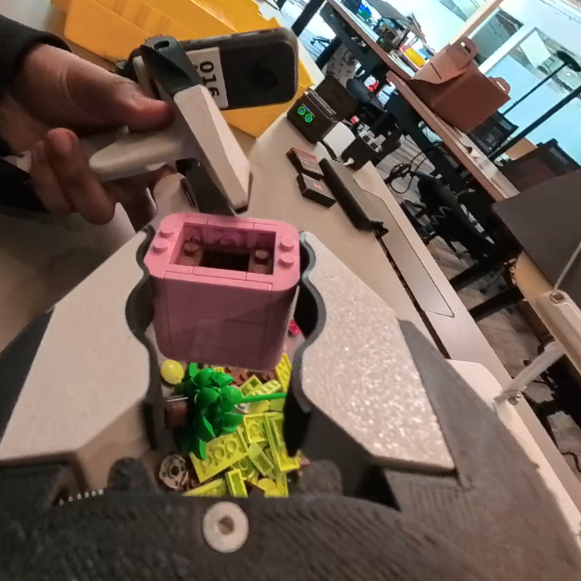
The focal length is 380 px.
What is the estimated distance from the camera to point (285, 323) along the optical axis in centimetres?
12.3

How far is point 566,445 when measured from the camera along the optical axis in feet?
9.307

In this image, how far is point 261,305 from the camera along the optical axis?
0.375 ft

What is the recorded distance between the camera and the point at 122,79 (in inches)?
6.44

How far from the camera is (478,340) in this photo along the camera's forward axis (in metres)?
0.630

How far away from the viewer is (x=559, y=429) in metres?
2.922

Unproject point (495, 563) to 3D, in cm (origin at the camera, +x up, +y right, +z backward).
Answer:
(-3.5, 2.6, -5.8)

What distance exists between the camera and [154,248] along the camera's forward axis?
11.1cm

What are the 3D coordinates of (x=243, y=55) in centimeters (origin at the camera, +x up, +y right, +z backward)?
(15.0, -3.3, -22.6)

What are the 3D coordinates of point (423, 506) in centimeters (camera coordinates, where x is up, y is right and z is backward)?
(-3.1, 1.8, -6.2)

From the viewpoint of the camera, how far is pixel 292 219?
0.454m

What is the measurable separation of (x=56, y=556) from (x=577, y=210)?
1.675ft

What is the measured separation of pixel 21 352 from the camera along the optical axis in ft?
0.238

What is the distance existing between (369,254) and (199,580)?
52.0 centimetres
